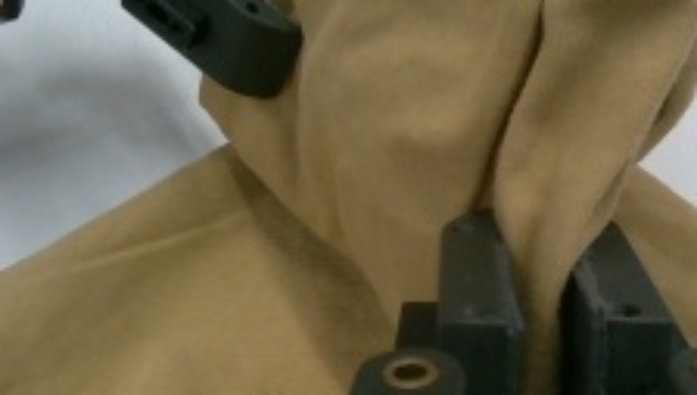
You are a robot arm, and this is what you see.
### How much distance separates the camera from the spot at pixel 552,244?
0.084 meters

### Estimate the distance from the camera to the spot at pixel 334,178.
0.119 meters

### Next, the distance between the spot at pixel 238,234 and the spot at pixel 334,178.
0.083 meters

### Range to the spot at pixel 104,91?
0.286 meters

### Looking at this photo, what's the depth of the spot at pixel 238,234?
0.195 meters

